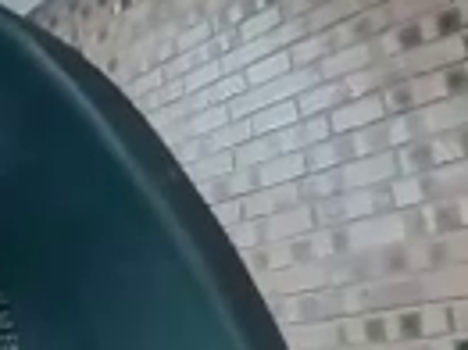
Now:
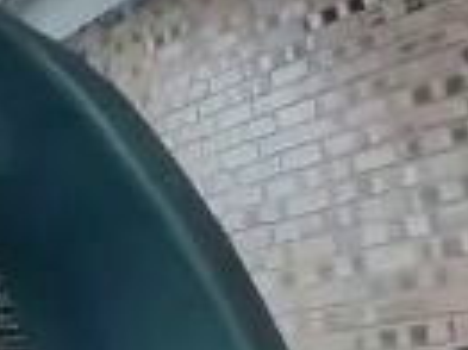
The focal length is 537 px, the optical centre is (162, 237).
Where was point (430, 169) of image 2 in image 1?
[422, 124]
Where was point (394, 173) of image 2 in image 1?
[380, 130]
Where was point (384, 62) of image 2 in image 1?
[365, 2]
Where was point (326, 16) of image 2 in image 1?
out of view
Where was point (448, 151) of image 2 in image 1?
[443, 101]
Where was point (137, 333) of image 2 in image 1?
on the gripper
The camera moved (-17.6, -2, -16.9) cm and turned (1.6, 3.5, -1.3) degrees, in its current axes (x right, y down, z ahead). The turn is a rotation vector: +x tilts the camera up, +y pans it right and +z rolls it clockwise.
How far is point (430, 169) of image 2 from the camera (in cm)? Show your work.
In image 1: (422, 124)
Lens distortion: too large to triangulate
Depth ≈ 114.3 cm
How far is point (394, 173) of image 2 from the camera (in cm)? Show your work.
In image 1: (380, 130)
Lens distortion: too large to triangulate
Depth ≈ 119.3 cm
